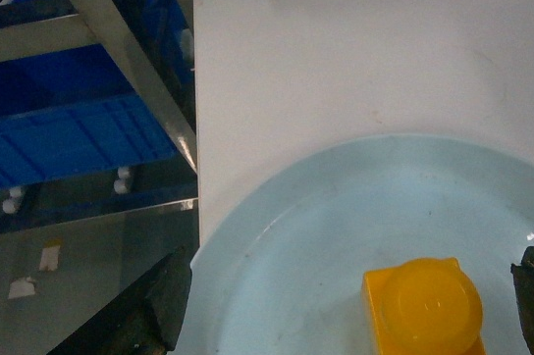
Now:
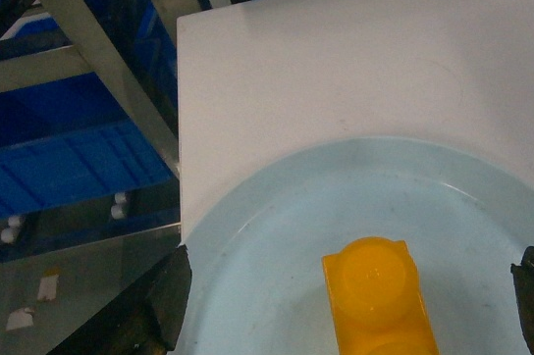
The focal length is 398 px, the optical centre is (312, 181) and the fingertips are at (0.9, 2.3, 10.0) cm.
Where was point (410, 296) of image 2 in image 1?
[473, 331]
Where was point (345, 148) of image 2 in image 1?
[379, 145]
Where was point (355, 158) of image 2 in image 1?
[391, 156]
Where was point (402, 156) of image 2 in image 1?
[443, 157]
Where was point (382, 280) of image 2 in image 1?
[443, 312]
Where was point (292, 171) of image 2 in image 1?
[322, 168]
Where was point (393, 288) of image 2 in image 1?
[454, 322]
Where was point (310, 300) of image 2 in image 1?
[340, 309]
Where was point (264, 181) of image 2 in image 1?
[292, 179]
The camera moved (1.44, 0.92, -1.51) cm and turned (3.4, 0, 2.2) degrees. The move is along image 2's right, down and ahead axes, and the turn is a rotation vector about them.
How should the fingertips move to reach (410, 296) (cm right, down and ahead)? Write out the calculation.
Same point in image 1: (473, 331)
Lens distortion: small
With the camera's turn undone = (473, 331) rotated by (-3.4, 0, -2.2) degrees = (483, 352)
Parallax in x = 483 - 410 = 73 px
Pixels from centre = 483 - 312 = 171 px
Depth = (focal length * move right - pixels from centre * move ahead) / parallax = (398 * 1.44 - 171 * (-1.51)) / 73 = (573.12 - (-258.21)) / 73 = 831.33 / 73 = 11.4 cm
Right of the camera = (x - centre x) * depth / focal length = (410 - 312) * 11.4 / 398 = 2.8 cm
Down from the camera = (y - centre y) * depth / focal length = (296 - 181) * 11.4 / 398 = 3.3 cm
From the fingertips = (right, down, depth) - fingertips = (2.8, 3.3, 11.4) - (0.9, 2.3, 10.0) = (1.9, 1.0, 1.4) cm
Would the fingertips close on that exact spot? maybe
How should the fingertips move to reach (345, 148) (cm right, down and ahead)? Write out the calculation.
Same point in image 1: (379, 145)
Lens distortion: small
With the camera's turn undone = (379, 145) rotated by (-3.4, 0, -2.2) degrees = (378, 166)
Parallax in x = 378 - 345 = 33 px
Pixels from centre = 378 - 312 = 66 px
Depth = (focal length * move right - pixels from centre * move ahead) / parallax = (398 * 1.44 - 66 * (-1.51)) / 33 = (573.12 - (-99.66)) / 33 = 672.78 / 33 = 20.4 cm
Right of the camera = (x - centre x) * depth / focal length = (345 - 312) * 20.4 / 398 = 1.7 cm
Down from the camera = (y - centre y) * depth / focal length = (148 - 181) * 20.4 / 398 = -1.7 cm
From the fingertips = (right, down, depth) - fingertips = (1.7, -1.7, 20.4) - (0.9, 2.3, 10.0) = (0.8, -4.0, 10.4) cm
Would the fingertips close on that exact spot? no
